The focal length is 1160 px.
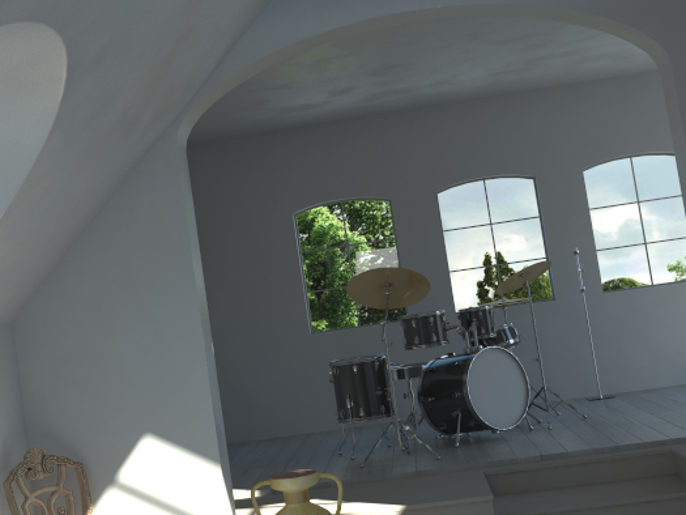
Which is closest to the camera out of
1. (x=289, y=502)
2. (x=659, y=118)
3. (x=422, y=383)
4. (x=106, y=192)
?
(x=106, y=192)

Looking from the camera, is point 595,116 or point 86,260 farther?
point 595,116

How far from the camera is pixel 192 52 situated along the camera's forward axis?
5568mm

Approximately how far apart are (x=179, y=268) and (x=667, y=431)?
3.76 m

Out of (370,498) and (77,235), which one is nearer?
(77,235)

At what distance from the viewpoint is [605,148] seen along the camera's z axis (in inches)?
438

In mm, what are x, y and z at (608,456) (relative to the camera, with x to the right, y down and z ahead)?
(1671, 1258, 7527)

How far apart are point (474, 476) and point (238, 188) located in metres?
4.76

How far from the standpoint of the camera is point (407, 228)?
11191 millimetres

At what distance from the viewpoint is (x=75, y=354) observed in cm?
610

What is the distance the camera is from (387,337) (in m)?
11.2

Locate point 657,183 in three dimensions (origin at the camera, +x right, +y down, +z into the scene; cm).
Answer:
(296, -70, 1118)

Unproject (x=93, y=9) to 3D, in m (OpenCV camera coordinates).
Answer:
(-0.92, -0.91, 4.19)

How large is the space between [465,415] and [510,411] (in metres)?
0.36

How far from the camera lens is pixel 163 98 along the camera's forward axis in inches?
224

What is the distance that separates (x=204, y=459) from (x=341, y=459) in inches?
116

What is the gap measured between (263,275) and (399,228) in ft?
4.56

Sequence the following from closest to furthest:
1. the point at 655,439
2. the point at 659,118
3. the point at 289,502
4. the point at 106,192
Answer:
the point at 106,192
the point at 289,502
the point at 655,439
the point at 659,118

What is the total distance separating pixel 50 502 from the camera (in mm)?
5801

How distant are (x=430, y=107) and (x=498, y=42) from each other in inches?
96.7

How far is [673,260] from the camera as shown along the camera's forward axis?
11.1 metres

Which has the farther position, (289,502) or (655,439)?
(655,439)

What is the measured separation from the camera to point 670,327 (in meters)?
11.0
